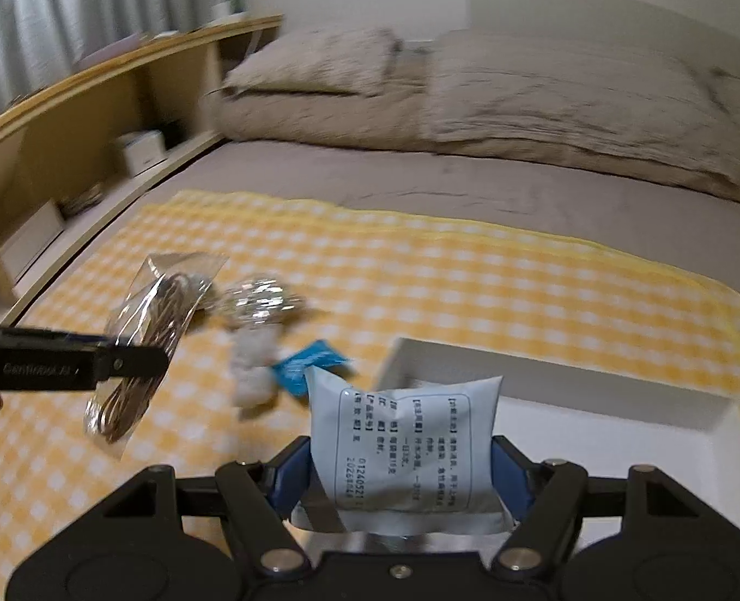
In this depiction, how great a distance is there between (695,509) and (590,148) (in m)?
0.798

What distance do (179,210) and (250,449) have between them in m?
0.503

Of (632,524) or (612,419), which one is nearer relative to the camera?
(632,524)

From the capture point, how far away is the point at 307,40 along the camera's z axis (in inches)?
32.32

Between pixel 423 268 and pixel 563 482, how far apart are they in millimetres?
421

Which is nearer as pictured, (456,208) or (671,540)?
(671,540)

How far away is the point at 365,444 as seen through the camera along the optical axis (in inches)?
4.64

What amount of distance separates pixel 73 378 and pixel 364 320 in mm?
329

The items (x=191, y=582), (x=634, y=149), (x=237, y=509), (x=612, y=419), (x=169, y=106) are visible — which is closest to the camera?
(x=191, y=582)

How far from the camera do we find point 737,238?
0.493 meters

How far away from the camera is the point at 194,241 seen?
582 millimetres

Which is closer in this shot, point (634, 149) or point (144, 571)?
point (144, 571)

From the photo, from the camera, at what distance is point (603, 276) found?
44.1 cm

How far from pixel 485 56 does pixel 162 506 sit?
3.125 ft

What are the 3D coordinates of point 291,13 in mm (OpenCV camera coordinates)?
(-259, -890, 1009)

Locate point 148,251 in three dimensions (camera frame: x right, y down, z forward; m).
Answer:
(-0.351, -0.085, 0.574)

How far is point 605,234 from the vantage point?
51.5cm

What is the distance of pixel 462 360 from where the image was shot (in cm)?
32.5

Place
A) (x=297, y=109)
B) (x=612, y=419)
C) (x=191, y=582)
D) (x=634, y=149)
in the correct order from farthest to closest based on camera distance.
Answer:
(x=297, y=109), (x=634, y=149), (x=612, y=419), (x=191, y=582)

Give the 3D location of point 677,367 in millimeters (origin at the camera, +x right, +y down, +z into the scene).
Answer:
(317, 62, 328)

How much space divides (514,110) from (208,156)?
0.682 meters

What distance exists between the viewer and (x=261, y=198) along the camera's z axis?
0.658 meters

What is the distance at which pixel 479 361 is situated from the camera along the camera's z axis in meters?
0.320
